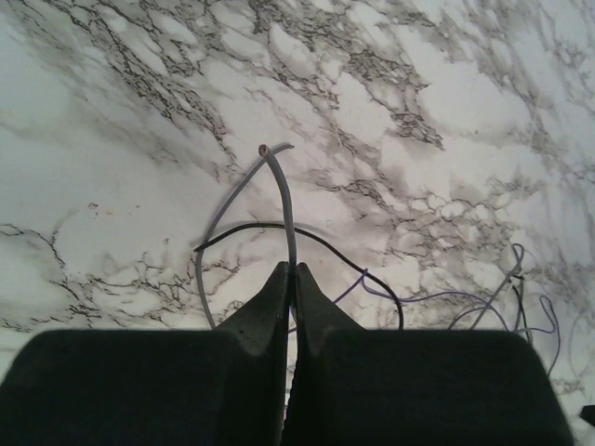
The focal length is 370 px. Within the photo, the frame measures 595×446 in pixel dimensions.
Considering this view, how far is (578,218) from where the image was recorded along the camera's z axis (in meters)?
0.485

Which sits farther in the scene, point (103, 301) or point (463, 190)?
point (463, 190)

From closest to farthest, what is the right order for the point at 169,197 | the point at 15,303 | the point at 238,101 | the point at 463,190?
the point at 15,303 → the point at 169,197 → the point at 238,101 → the point at 463,190

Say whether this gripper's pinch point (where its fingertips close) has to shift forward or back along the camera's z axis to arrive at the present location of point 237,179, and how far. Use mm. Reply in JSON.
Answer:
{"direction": "forward", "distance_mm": 67}

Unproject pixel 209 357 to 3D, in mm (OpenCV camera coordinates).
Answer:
(-8, 12, 32)

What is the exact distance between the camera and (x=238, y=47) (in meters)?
0.216

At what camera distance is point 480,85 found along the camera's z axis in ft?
1.160

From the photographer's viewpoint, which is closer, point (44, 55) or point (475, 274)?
point (44, 55)

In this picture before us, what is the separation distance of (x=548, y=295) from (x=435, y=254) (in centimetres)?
22.7

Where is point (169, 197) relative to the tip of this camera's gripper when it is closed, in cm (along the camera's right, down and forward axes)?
(-6.2, -3.2, 4.6)

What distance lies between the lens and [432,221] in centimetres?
31.6

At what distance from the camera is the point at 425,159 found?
1.016ft

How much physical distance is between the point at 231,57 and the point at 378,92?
121mm

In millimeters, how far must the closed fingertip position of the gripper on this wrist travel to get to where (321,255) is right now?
104

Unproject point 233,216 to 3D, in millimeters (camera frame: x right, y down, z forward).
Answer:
(-37, -5, 216)

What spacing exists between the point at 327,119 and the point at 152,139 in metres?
0.119

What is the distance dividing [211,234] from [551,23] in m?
0.489

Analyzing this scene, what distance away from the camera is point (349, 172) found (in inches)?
10.38

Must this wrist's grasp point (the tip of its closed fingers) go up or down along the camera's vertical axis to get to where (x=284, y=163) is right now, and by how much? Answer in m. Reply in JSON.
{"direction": "up", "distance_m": 0.057}

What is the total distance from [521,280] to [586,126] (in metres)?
0.261

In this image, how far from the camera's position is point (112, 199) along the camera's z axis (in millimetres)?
180

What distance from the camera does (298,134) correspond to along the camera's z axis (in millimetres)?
240

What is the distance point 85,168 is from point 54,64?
49mm

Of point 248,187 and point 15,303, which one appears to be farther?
point 248,187

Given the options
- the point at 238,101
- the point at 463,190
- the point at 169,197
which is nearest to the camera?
the point at 169,197

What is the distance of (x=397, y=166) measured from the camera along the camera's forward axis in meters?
0.291

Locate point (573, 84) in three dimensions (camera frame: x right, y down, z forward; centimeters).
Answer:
(36.0, -18.3, 46.9)
